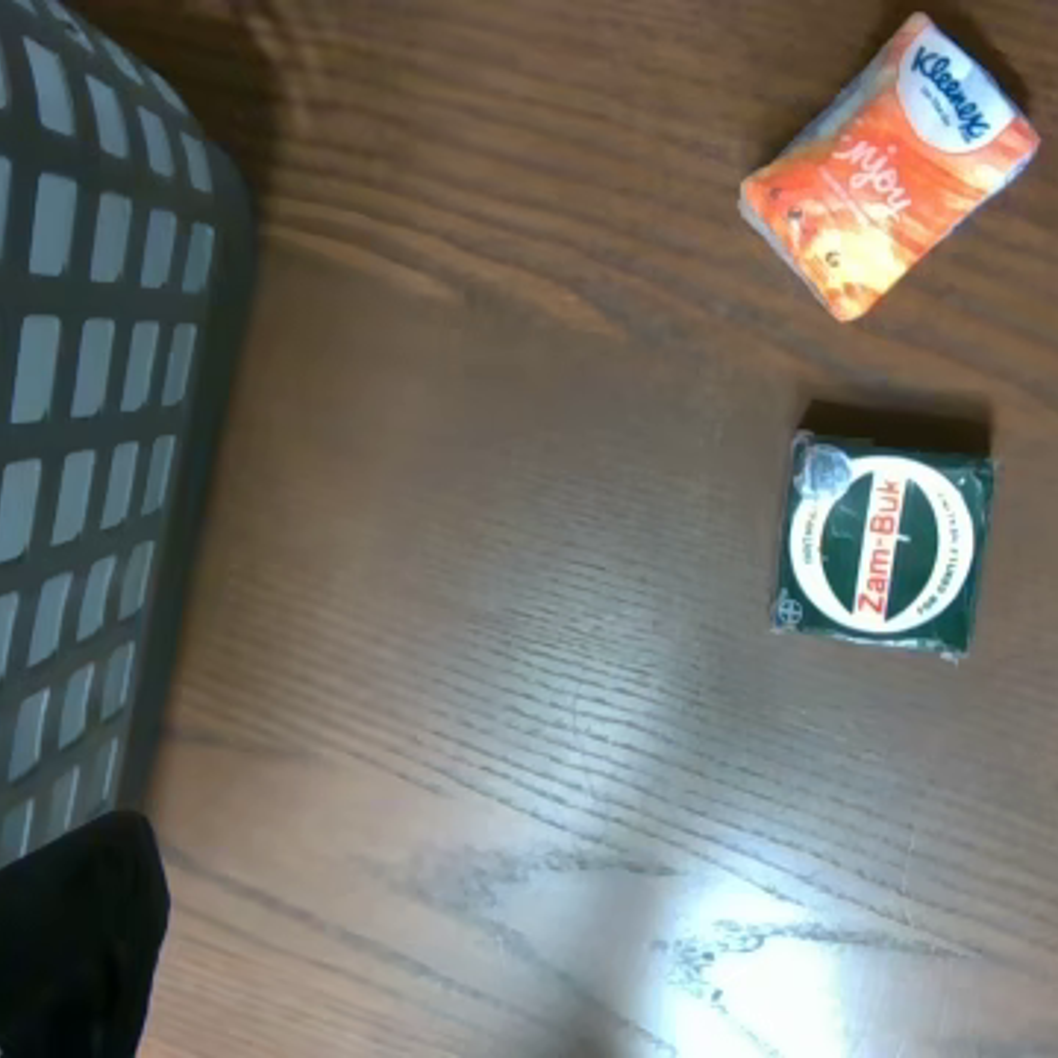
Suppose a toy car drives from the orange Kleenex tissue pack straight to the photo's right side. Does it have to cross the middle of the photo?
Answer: no
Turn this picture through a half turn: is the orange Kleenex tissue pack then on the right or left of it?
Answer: left
